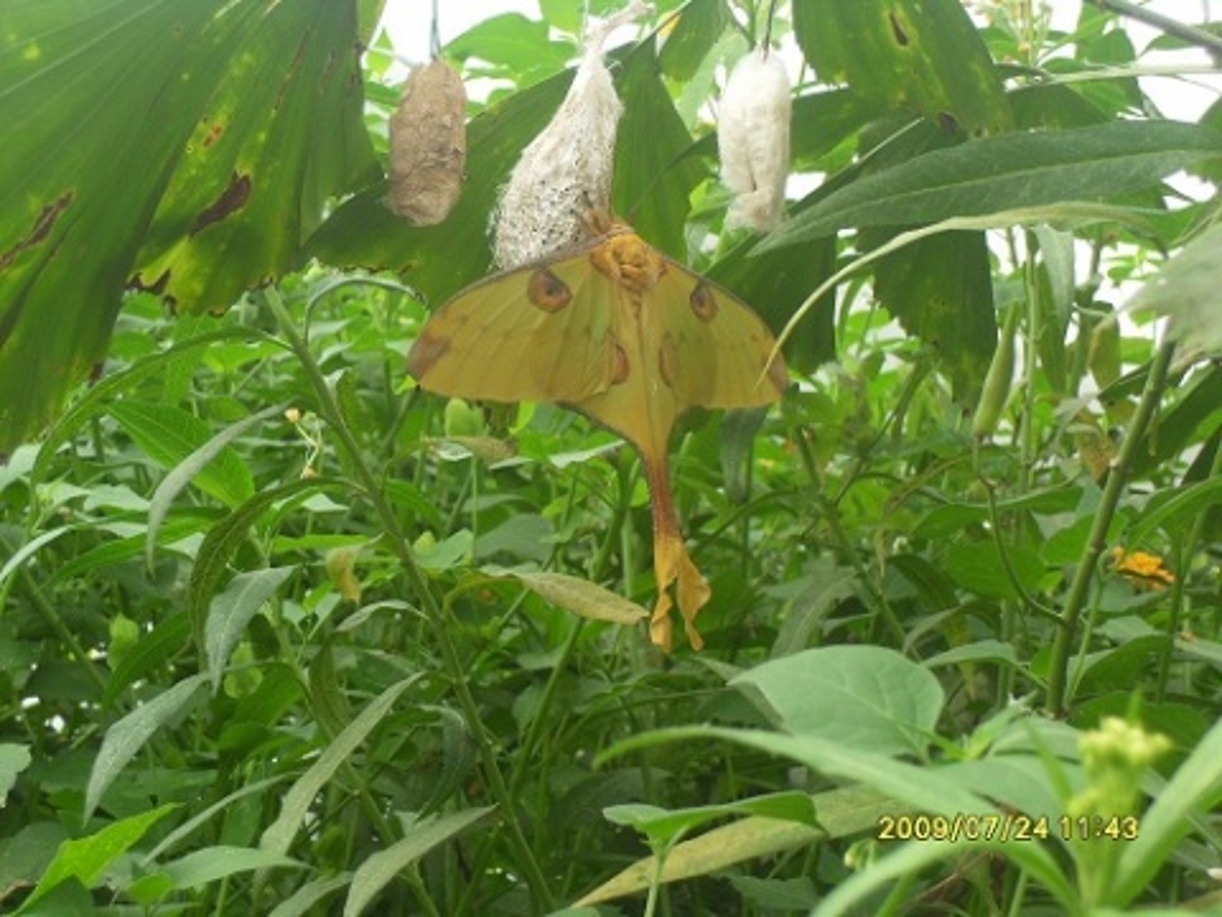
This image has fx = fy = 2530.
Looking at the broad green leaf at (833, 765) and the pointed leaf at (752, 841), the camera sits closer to the broad green leaf.
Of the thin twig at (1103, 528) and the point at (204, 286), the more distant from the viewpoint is the point at (204, 286).
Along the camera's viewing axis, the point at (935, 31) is 1.28 metres out.
